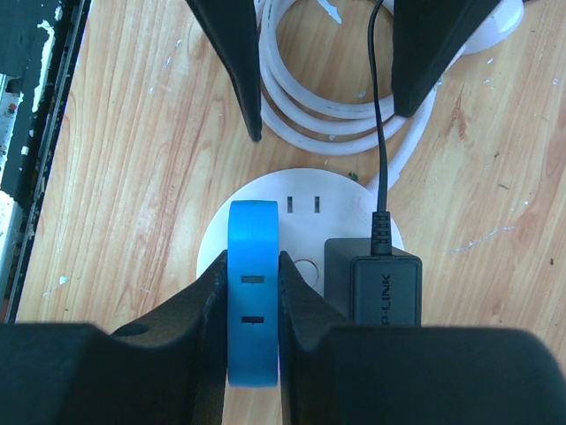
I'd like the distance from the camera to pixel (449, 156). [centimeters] 21.4cm
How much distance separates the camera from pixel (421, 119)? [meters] 0.204m
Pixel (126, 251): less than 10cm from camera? nope
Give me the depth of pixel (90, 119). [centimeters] 19.1cm
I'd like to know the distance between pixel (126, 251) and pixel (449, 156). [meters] 0.184m
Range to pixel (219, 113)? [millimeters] 198mm
